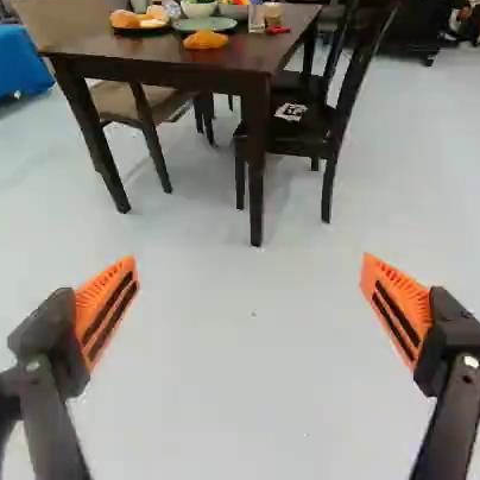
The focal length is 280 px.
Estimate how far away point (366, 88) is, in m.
2.51
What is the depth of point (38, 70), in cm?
248.4
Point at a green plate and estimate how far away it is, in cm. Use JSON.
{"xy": [181, 25], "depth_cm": 109.1}
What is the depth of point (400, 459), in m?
0.70
